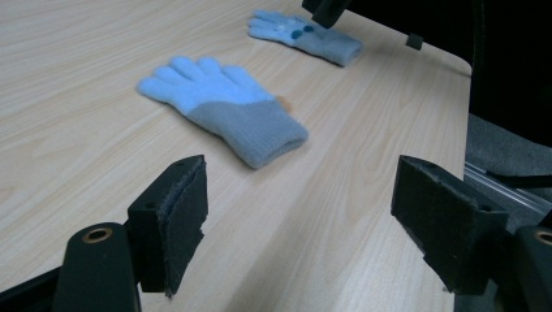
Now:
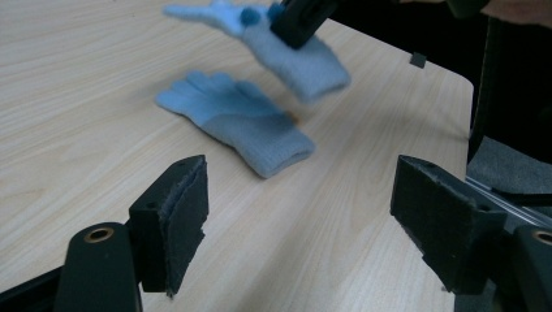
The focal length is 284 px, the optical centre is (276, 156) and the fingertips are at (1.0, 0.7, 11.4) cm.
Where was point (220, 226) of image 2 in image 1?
[209, 221]
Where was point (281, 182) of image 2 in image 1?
[273, 172]
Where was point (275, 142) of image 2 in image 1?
[266, 130]
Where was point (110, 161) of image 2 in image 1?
[88, 155]
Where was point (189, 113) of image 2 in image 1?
[174, 102]
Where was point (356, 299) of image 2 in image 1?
[352, 294]
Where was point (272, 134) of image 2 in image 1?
[263, 122]
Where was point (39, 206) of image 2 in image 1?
[10, 205]
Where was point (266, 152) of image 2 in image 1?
[256, 142]
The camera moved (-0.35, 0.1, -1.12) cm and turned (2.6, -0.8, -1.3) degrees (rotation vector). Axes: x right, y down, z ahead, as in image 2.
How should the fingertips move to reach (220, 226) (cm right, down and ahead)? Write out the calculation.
In image 1: (209, 221)
Lens distortion: small
Corrected for the turn = (209, 221) rotated by (-2.6, 0.8, 1.3) degrees = (211, 233)
Disparity in x = 211 - 220 = -9 px, too small to triangulate
Depth: about 17.0 cm
Right of the camera = (x - centre x) * depth / focal length = (220 - 276) * 17.0 / 284 = -3.4 cm
Down from the camera = (y - centre y) * depth / focal length = (226 - 156) * 17.0 / 284 = 4.2 cm
From the fingertips = (right, down, depth) - fingertips = (-3.4, 4.2, 17.0) - (1.0, 0.7, 11.4) = (-4.4, 3.5, 5.6) cm
Between the fingers? no
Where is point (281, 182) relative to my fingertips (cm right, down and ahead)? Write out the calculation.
In image 1: (273, 172)
Lens distortion: small
Corrected for the turn = (273, 172) rotated by (-2.6, 0.8, 1.3) degrees = (276, 185)
Disparity in x = 276 - 281 = -5 px, too small to triangulate
Depth: about 20.3 cm
Right of the camera = (x - centre x) * depth / focal length = (281 - 276) * 20.3 / 284 = 0.4 cm
Down from the camera = (y - centre y) * depth / focal length = (182 - 156) * 20.3 / 284 = 1.9 cm
From the fingertips = (right, down, depth) - fingertips = (0.4, 1.9, 20.3) - (1.0, 0.7, 11.4) = (-0.6, 1.2, 8.9) cm
Between the fingers? no
